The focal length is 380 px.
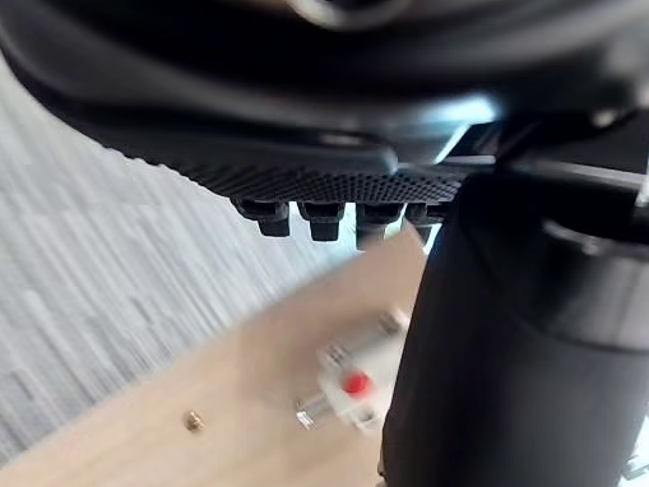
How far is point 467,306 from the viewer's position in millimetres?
48

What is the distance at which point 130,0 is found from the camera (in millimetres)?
42

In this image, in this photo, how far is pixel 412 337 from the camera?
5.9cm

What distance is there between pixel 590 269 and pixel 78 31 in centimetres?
6.0

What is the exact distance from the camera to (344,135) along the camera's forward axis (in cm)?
5.1

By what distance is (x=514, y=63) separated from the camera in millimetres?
42

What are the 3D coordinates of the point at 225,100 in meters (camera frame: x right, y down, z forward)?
(-0.011, -0.017, 0.048)

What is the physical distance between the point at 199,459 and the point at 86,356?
3.337 feet

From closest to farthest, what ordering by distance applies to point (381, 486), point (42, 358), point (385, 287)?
point (381, 486)
point (385, 287)
point (42, 358)

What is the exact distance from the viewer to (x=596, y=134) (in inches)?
1.83

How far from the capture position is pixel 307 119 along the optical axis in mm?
49

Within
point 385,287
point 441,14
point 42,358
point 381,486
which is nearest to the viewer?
point 441,14

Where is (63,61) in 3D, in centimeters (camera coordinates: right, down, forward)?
(-3.0, -2.0, 4.8)

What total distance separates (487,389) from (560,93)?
0.036 metres

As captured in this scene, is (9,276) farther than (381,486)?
Yes

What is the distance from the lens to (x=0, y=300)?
0.904 metres

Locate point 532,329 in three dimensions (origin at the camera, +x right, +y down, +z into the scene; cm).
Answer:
(2.4, 1.0, 4.2)

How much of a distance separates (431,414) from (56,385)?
1076mm

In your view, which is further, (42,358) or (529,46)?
(42,358)

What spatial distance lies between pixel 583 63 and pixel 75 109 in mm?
60

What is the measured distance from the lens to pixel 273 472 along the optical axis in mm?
139

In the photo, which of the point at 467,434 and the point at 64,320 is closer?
the point at 467,434

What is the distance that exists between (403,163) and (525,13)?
0.023 m
